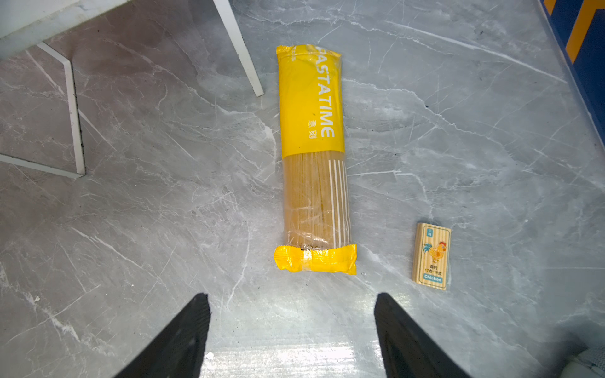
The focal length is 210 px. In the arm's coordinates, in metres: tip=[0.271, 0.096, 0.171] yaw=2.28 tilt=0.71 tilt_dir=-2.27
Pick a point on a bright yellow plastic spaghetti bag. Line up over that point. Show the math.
Bright yellow plastic spaghetti bag: at (320, 249)
Spot straight below the gripper: (310, 265)
Gap right in the image ≈ 0.010 m
Gap up in the image ≈ 0.014 m
Image right, in the arm's axes = (cos(yaw), sin(yaw)) = (cos(2.28), sin(2.28)) = (-0.651, 0.759)
Image up, in the arm's axes = (-sin(yaw), cos(yaw)) = (-0.759, -0.651)
Move = gap right × image right + gap up × image up = 0.010 × (-0.651, 0.759) + 0.014 × (-0.759, -0.651) = (-0.017, -0.002) m
Target = tip + move = (0.271, 0.096) + (-0.017, -0.002) = (0.254, 0.094) m
Distance to move = √((-0.017)² + (-0.002)²) = 0.017 m
Already lined up (within 0.02 m)? 0.017 < 0.02, so yes
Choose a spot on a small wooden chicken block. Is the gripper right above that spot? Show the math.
Small wooden chicken block: at (431, 249)
Spot straight below the gripper: (310, 265)
Gap right in the image ≈ 0.128 m
Gap up in the image ≈ 0.013 m
Image right, in the arm's axes = (cos(yaw), sin(yaw)) = (cos(2.28), sin(2.28)) = (-0.651, 0.759)
Image up, in the arm's axes = (-sin(yaw), cos(yaw)) = (-0.759, -0.651)
Move = gap right × image right + gap up × image up = 0.128 × (-0.651, 0.759) + 0.013 × (-0.759, -0.651) = (-0.093, 0.089) m
Target = tip + move = (0.271, 0.096) + (-0.093, 0.089) = (0.178, 0.185) m
Distance to move = √((-0.093)² + 0.089²) = 0.129 m
Lined up (within 0.02 m)? 0.129 ≥ 0.02, so no
